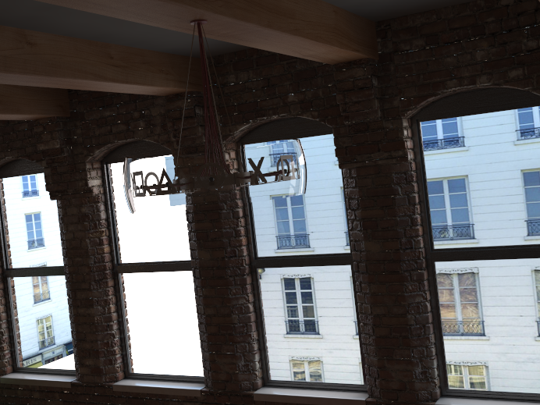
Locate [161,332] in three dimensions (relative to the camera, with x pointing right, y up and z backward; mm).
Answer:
(-960, -1155, -6200)

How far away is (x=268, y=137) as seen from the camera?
5496 mm

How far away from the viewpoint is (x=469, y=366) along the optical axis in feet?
16.1

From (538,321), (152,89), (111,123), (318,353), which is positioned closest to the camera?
(538,321)

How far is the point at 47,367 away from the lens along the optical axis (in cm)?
692

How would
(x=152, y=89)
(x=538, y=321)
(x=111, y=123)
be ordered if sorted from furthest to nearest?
(x=111, y=123) → (x=152, y=89) → (x=538, y=321)

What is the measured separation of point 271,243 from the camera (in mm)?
5615

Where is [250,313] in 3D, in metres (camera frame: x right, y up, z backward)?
(-0.16, -0.89, -5.64)

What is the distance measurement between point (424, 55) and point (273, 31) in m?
1.59

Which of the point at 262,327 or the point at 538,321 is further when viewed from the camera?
the point at 262,327

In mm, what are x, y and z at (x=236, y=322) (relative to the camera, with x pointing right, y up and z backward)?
(-268, -968, -5630)

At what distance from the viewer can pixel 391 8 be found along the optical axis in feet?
14.5

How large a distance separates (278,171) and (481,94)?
8.06 feet

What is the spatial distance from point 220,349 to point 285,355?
535mm

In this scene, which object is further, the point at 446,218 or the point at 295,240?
the point at 295,240

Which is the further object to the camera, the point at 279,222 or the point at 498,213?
the point at 279,222

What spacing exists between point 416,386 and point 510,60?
2.34 meters

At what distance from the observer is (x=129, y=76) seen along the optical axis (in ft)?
15.4

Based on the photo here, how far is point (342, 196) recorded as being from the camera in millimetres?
5282

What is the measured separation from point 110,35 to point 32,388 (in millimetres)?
3996

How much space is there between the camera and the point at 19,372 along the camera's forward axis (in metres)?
7.08

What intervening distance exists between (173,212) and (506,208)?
2799 mm

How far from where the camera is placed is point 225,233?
560cm
